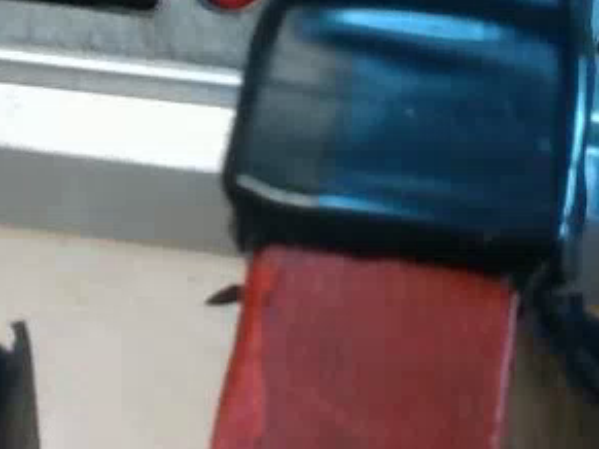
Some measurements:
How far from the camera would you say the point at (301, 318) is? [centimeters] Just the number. 9.3
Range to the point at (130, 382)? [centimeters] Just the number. 24.7
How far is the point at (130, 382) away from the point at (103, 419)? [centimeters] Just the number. 0.9
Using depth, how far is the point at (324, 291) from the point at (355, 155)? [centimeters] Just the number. 1.0
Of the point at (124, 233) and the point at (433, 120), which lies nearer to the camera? point at (433, 120)
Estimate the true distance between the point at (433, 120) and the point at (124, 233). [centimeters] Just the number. 15.1
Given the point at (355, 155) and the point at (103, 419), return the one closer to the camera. point at (355, 155)
